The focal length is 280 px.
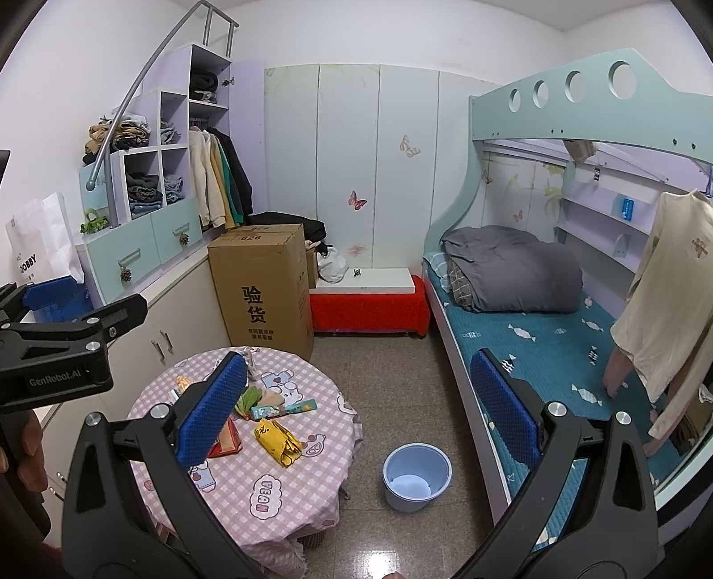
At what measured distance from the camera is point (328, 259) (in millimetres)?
1770

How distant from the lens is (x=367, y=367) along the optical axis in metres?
1.66

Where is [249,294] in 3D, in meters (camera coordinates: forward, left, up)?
(1.338, 0.544, -0.031)

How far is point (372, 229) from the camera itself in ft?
6.23

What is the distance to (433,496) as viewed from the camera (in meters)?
0.69

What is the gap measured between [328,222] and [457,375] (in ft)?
4.27

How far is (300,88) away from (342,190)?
2.587ft

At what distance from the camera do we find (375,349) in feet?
5.95

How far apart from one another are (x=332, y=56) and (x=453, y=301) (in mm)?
1761

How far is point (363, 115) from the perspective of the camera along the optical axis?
152.9 centimetres

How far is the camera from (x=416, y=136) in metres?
1.58

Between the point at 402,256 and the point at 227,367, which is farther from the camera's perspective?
the point at 402,256

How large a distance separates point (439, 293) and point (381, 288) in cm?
36.9

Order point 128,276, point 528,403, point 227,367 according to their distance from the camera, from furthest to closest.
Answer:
point 128,276
point 227,367
point 528,403

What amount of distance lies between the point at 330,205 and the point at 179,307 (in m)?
1.19

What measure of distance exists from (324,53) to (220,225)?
1.33m

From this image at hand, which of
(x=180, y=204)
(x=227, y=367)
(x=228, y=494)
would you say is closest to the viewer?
(x=227, y=367)

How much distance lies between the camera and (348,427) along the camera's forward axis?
0.53 metres

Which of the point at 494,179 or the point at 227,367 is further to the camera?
the point at 494,179

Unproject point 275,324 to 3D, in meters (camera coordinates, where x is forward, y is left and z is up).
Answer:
(1.426, 0.430, -0.191)

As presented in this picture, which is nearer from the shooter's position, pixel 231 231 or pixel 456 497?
pixel 456 497

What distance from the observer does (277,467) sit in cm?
43.5

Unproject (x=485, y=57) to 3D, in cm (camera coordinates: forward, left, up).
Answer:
(125.6, -90.9, 161.6)
